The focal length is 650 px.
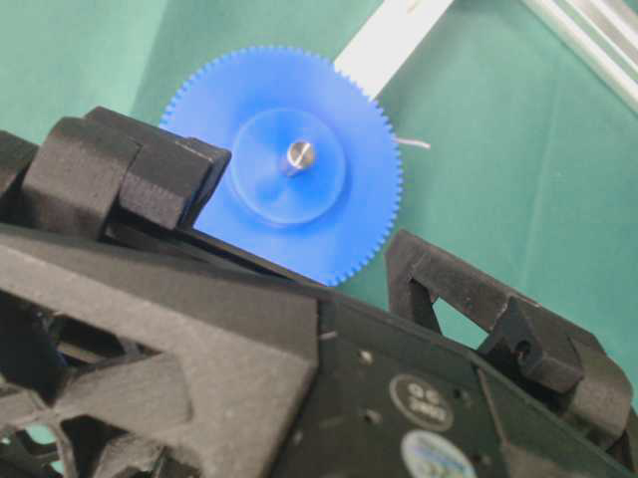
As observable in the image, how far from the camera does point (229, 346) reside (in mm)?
92

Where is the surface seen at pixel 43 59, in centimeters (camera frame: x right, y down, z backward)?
(-14.3, -9.9, -34.0)

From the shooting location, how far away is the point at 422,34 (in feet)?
1.19

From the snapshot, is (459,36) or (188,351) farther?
(459,36)

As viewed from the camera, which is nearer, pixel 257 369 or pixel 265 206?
pixel 257 369

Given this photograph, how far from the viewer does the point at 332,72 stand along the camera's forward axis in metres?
0.34

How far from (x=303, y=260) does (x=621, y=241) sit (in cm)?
18.9

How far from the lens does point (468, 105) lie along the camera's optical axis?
37.0cm

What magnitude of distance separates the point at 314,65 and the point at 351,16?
44mm

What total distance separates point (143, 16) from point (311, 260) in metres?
0.16

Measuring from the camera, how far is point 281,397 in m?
0.09

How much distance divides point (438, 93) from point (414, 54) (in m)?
0.03

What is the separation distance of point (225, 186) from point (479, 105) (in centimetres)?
15.3

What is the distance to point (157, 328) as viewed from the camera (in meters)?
0.09

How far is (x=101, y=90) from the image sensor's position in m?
0.34

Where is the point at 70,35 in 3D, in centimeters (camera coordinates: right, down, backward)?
(-12.9, -11.2, -34.1)

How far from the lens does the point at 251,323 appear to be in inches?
3.76

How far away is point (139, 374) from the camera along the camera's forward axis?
0.10m

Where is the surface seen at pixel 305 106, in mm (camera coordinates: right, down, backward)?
(-5, -74, -339)

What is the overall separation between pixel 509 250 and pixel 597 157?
0.246 feet

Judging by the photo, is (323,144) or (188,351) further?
(323,144)
